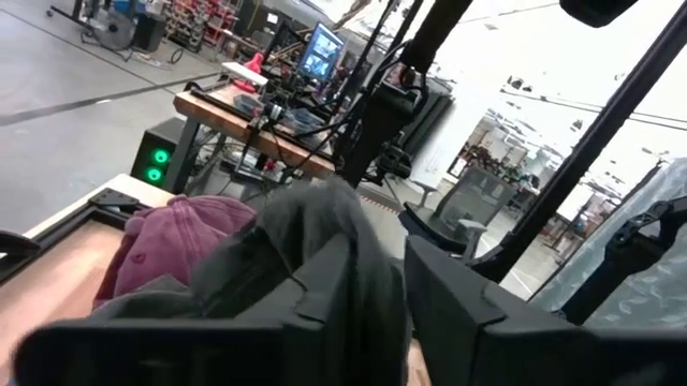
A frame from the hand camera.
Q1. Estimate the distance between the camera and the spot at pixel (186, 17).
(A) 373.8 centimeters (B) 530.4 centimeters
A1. (B) 530.4 centimeters

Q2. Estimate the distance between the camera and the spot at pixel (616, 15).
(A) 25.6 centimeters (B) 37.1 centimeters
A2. (A) 25.6 centimeters

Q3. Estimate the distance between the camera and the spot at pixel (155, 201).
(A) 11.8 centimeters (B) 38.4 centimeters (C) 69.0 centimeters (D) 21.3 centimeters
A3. (C) 69.0 centimeters

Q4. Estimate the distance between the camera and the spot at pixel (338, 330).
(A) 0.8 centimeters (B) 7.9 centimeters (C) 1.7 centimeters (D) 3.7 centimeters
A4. (B) 7.9 centimeters

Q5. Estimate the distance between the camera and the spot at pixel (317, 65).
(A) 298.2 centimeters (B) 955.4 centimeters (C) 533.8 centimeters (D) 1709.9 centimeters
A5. (A) 298.2 centimeters

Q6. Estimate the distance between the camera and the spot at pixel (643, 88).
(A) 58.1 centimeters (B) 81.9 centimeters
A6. (A) 58.1 centimeters

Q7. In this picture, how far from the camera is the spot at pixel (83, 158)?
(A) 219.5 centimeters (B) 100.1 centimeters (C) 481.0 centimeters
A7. (A) 219.5 centimeters

